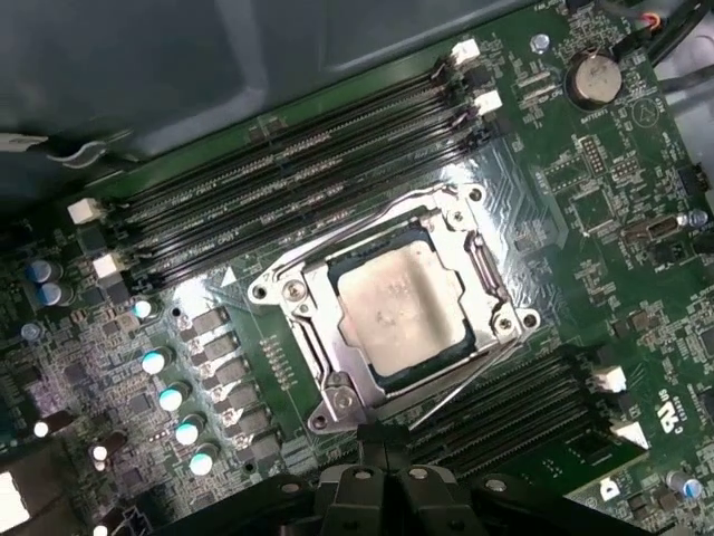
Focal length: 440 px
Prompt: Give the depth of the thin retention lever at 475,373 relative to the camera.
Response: 18.0 cm

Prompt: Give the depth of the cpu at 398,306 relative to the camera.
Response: 17.0 cm

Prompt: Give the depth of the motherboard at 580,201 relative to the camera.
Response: 18.6 cm

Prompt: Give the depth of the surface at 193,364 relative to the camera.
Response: 17.0 cm

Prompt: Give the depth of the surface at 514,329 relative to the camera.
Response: 17.8 cm

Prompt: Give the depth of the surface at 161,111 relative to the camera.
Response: 15.0 cm

